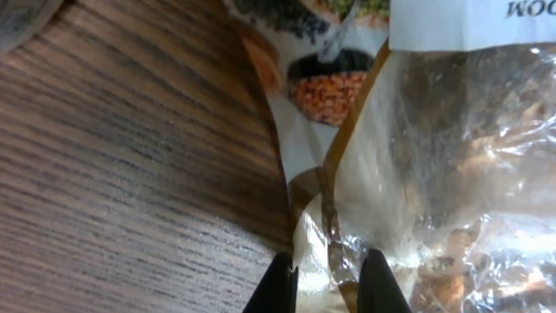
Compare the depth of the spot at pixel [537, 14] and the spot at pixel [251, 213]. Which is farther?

The spot at pixel [251, 213]

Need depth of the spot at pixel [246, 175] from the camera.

9.3 centimetres

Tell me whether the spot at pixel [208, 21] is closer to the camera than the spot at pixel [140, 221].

Yes

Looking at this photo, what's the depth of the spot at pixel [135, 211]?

9.7 centimetres

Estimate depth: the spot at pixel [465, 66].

7.6 centimetres

